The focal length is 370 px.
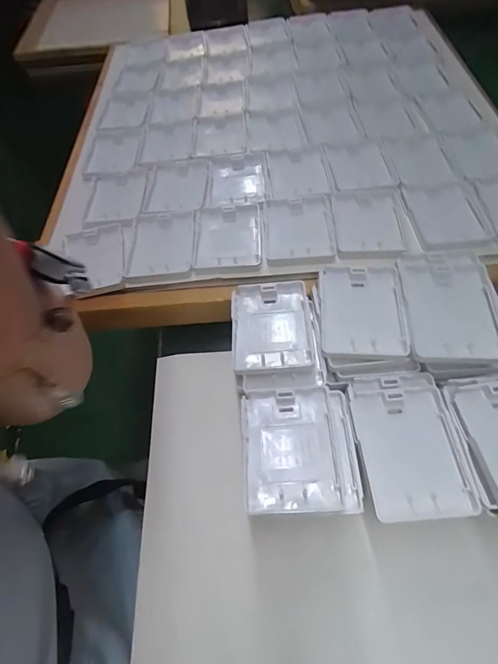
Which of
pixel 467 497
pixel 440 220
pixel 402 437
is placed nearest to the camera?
pixel 467 497

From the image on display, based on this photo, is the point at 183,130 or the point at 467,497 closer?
the point at 467,497

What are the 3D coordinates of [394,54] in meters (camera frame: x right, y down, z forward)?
(0.221, -0.422, 0.565)

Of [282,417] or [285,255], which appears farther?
[285,255]

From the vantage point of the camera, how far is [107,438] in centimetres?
47.2

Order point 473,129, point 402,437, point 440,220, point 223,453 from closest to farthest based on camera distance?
point 402,437 < point 223,453 < point 440,220 < point 473,129

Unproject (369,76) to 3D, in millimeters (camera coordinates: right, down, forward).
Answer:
(172, -365, 532)

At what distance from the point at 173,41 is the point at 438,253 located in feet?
2.022

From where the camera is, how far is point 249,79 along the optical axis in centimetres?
52.9

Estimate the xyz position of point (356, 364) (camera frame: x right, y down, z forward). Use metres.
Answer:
(0.084, 0.026, 0.291)

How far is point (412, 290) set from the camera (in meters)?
0.306

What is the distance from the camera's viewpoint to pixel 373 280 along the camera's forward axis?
32.4 cm

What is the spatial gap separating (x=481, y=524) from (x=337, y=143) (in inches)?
16.05

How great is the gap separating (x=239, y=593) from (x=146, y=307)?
0.820 ft

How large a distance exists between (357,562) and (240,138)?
45.5cm

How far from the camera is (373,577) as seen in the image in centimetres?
26.3

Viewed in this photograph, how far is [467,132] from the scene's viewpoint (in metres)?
0.443

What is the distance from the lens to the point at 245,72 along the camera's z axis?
546 mm

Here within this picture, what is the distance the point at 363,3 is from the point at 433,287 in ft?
2.096

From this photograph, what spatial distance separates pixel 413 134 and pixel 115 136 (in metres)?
0.386

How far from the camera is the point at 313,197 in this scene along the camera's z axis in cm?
40.2

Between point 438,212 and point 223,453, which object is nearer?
point 223,453

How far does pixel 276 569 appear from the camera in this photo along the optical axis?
28.1 centimetres
